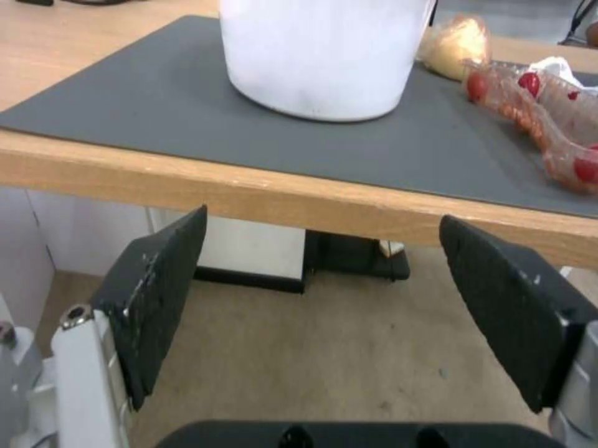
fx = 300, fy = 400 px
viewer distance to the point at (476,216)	20.7 cm
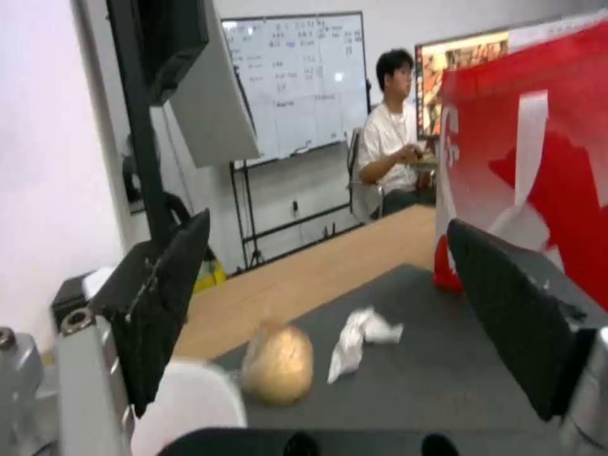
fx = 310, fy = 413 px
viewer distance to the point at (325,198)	342.9 cm
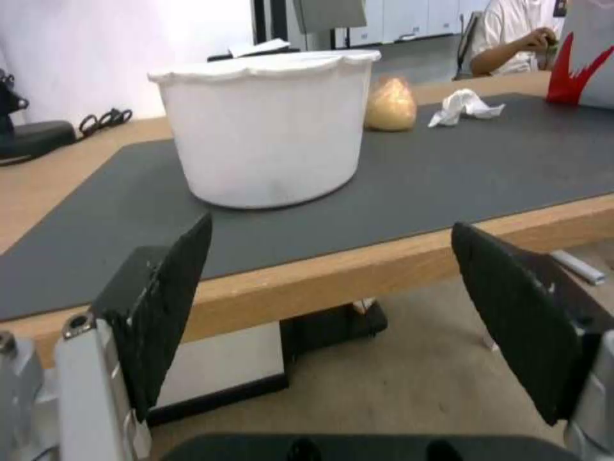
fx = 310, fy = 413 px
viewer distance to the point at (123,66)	77.9 cm
